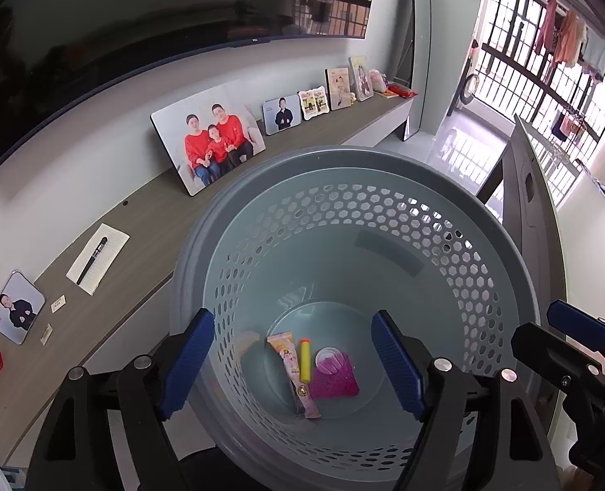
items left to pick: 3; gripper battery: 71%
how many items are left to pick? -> There are 3 items left to pick.
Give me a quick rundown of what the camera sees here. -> A grey plastic basket with a few small colourful items at the bottom sits between dark gripper fingers with blue pads. Behind it is a long wooden ledge with photos and a pen on paper, under a wall-mounted TV. At the upper right, laundry hangs by a barred window.
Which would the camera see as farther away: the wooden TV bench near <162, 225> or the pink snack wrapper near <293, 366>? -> Given the wooden TV bench near <162, 225> and the pink snack wrapper near <293, 366>, the farther one from the lens is the wooden TV bench.
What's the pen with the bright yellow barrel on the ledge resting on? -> The pen on the ledge is dark, not yellow, and it's resting on a pale sheet of paper.
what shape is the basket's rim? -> Round
